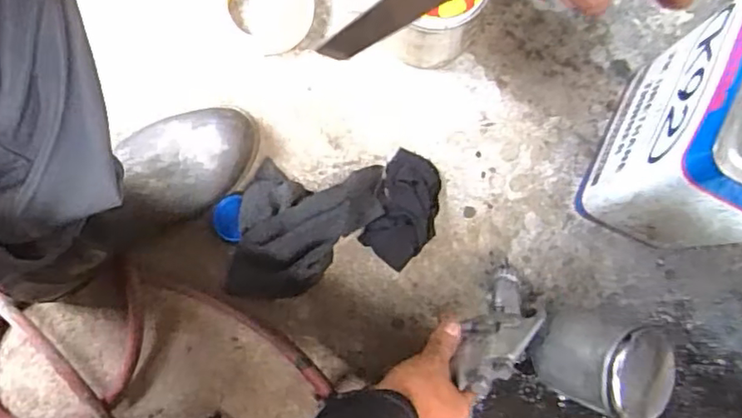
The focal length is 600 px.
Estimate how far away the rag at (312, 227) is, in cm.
58.9
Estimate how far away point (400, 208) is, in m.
0.601
